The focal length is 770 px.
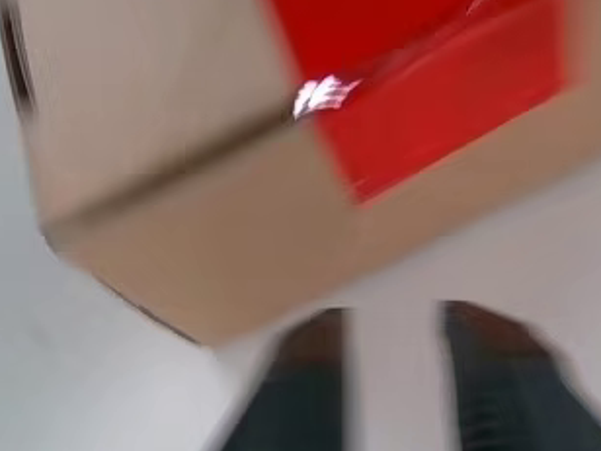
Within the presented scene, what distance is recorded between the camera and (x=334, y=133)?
121 millimetres

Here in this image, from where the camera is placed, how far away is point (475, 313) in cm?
8.7

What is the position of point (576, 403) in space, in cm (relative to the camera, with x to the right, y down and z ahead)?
(2.6, 1.7, 7.1)

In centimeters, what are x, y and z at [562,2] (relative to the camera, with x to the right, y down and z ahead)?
(3.9, -3.3, 11.5)

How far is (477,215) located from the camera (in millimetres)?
159

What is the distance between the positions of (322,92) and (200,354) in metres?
0.08

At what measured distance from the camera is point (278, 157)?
0.404 feet

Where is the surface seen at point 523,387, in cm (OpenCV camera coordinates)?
(2.1, 1.5, 7.1)

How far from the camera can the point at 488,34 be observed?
0.11 metres

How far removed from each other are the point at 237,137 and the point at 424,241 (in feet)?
0.18

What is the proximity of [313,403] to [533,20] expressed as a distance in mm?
71

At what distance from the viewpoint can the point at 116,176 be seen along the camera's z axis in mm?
125

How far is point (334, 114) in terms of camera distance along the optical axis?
0.12 m

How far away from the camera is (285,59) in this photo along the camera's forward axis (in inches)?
4.75

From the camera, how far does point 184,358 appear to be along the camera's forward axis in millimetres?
176
